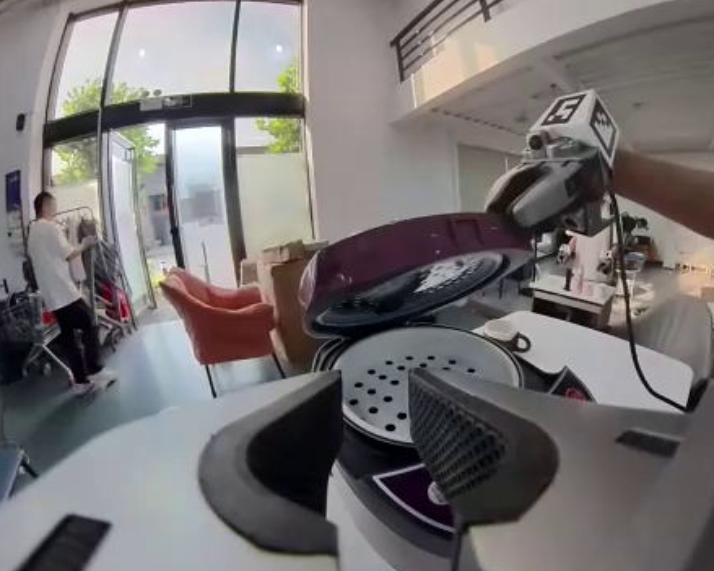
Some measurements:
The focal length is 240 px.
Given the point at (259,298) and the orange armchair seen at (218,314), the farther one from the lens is the point at (259,298).
